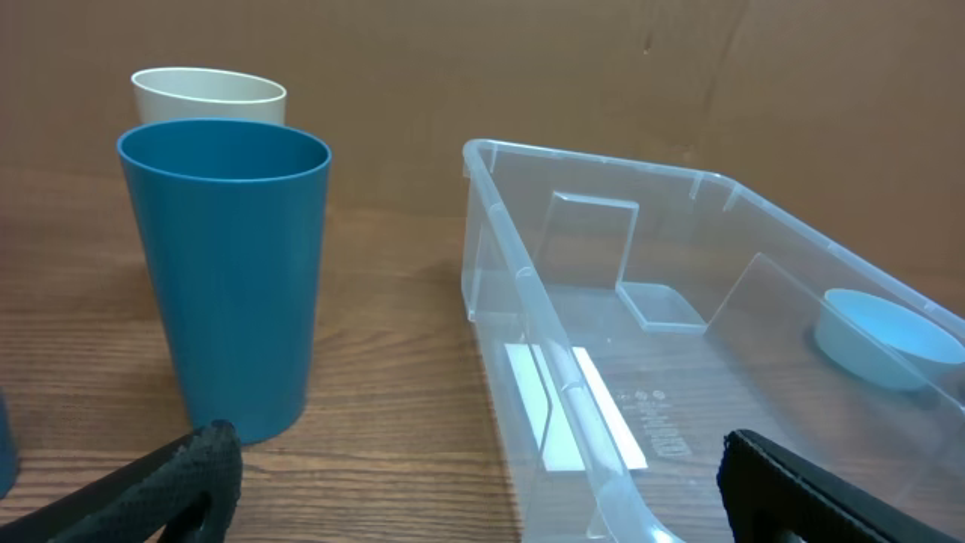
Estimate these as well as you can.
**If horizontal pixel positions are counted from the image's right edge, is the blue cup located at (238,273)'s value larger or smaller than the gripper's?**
Larger.

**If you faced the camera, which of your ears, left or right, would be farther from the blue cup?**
Left.

